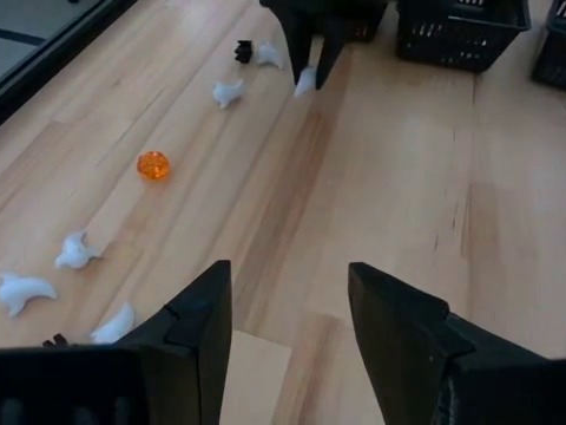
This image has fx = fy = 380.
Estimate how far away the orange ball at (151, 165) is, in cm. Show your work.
Physical span ≈ 2.4 cm
Edge pixels: (137, 165), (169, 165)
Span in pixels = 169 − 137 = 32 px
Distance = focal length × physical span / span in pixels = 380 × 2.4 / 32 = 28.5 cm
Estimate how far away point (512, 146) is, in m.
0.309
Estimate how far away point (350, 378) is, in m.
0.207
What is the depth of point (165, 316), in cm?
7.0
